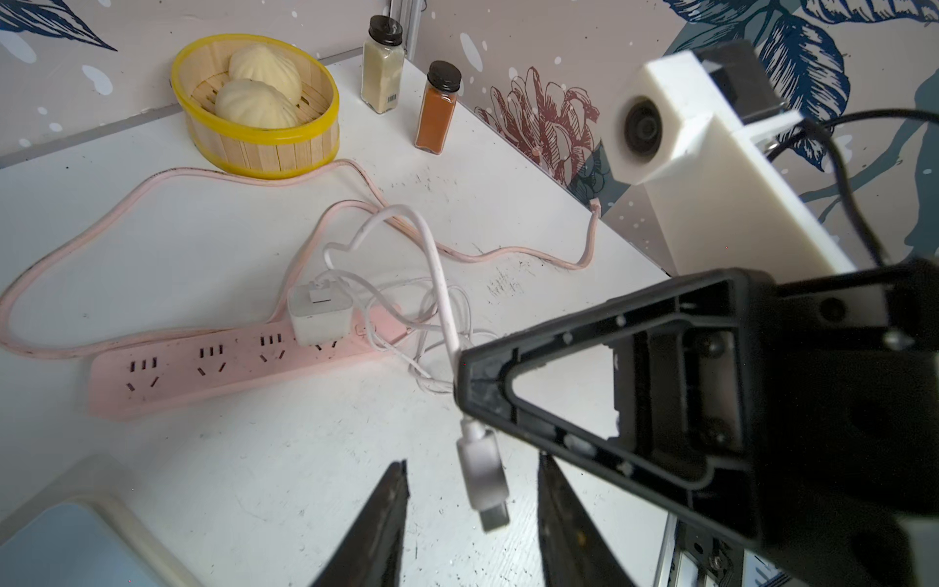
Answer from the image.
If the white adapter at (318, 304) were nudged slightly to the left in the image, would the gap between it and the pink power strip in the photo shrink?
yes
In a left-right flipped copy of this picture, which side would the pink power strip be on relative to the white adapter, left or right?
right
